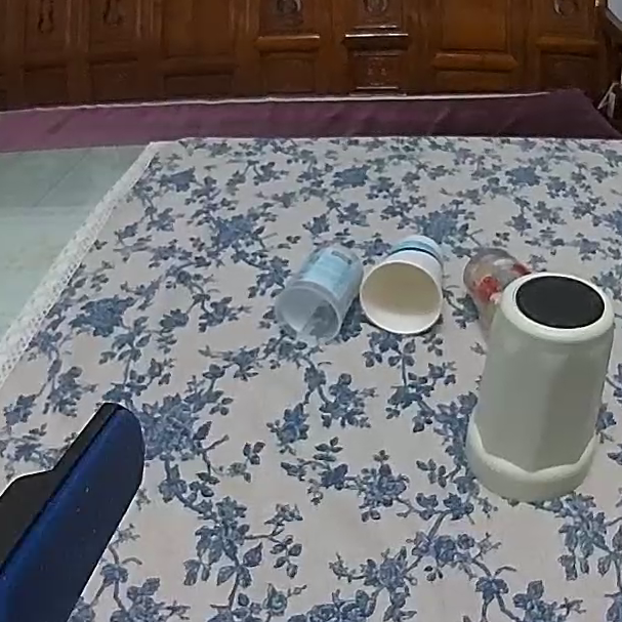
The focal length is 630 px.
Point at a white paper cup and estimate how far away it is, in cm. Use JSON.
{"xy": [401, 295], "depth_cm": 54.0}
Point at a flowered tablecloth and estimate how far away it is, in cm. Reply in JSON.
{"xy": [298, 515], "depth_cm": 37.5}
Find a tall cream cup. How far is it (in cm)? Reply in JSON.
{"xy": [541, 384], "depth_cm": 34.7}
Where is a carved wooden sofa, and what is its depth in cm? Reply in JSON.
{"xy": [298, 13], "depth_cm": 153.7}
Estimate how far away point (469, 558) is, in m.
0.35
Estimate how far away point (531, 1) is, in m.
1.53
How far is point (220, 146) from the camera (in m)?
0.94
